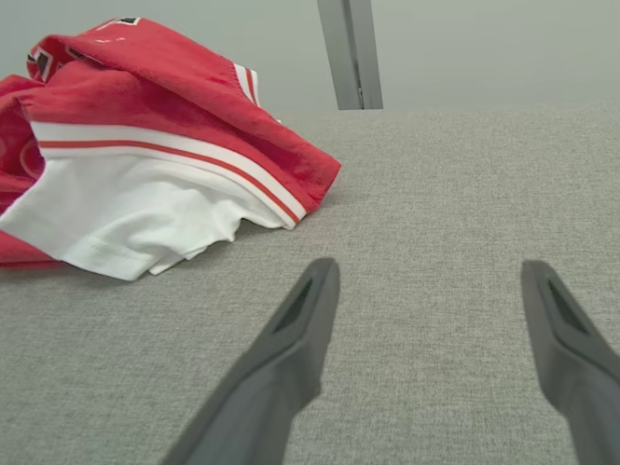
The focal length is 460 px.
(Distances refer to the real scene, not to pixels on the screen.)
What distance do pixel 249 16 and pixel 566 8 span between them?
1.511ft

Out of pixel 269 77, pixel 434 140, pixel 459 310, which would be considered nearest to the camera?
pixel 459 310

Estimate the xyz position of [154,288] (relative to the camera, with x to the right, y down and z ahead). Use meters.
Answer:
(-0.081, 0.031, 0.272)

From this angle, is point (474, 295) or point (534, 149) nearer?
point (474, 295)

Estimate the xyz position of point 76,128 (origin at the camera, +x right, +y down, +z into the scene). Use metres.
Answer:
(-0.115, -0.053, 0.262)

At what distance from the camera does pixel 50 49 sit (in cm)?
29.6

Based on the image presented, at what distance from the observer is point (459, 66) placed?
2.198ft

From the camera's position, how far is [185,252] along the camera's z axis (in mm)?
269

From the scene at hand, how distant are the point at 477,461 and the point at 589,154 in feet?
0.779

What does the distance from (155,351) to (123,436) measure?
40mm

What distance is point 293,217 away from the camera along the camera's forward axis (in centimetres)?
28.5

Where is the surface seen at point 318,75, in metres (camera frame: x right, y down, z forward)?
(0.016, -0.248, 0.743)

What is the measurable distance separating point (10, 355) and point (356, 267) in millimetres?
175

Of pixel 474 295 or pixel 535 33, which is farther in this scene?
pixel 535 33

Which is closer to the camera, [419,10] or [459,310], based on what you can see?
[459,310]

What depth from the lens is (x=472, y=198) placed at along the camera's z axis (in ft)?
0.900

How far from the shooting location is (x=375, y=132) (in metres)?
0.385

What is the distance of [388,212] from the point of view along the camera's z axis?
279 millimetres

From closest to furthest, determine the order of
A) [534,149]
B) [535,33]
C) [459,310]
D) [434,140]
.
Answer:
[459,310], [534,149], [434,140], [535,33]

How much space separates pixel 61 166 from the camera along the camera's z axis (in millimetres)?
259

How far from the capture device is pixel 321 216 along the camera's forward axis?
0.953 ft

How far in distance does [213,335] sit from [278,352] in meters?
0.160

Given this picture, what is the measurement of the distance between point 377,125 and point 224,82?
0.149 m
